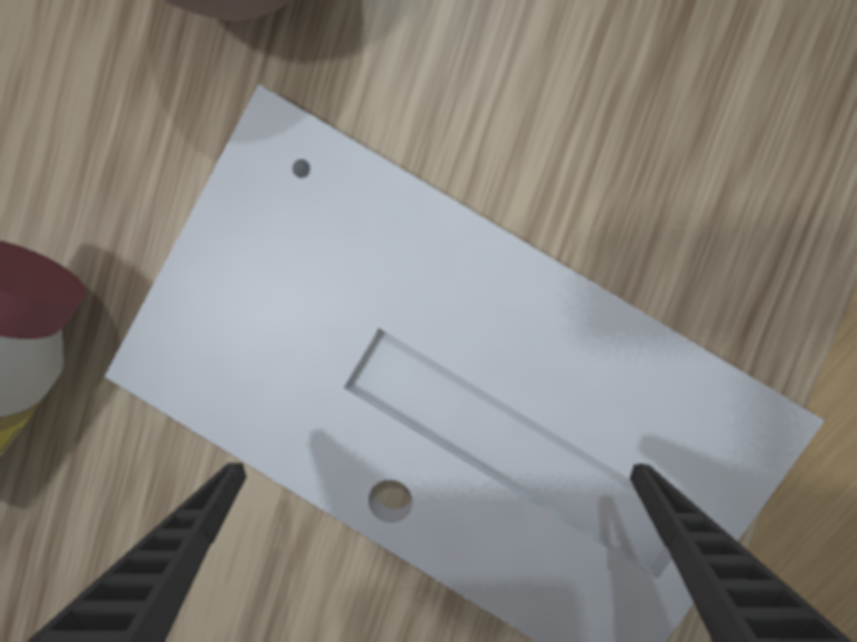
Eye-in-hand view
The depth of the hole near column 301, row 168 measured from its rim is 0.6 cm.
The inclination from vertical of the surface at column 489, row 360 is 90 degrees.
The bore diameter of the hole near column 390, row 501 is 1.4 cm.
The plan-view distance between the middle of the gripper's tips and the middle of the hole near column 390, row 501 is 2.5 cm.
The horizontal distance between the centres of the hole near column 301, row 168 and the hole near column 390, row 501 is 10.6 cm.
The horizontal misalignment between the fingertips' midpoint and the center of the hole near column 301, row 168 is 9.2 cm.
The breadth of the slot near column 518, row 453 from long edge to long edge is 2.2 cm.
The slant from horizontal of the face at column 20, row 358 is 80 degrees.
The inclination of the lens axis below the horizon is 85 degrees.
